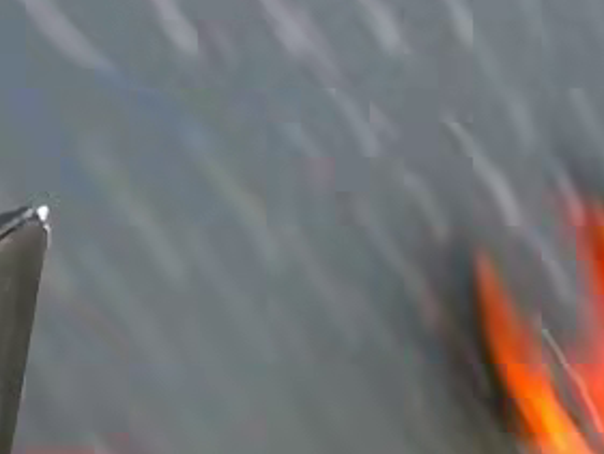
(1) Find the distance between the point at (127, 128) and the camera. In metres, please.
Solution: About 0.171 metres.
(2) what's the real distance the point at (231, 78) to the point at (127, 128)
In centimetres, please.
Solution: About 2.5 centimetres.
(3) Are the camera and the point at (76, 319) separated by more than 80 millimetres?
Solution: Yes.
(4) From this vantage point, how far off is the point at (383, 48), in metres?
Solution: About 0.195 metres.
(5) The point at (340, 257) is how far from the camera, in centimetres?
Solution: About 21.1 centimetres.
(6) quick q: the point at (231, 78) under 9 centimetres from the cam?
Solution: No.
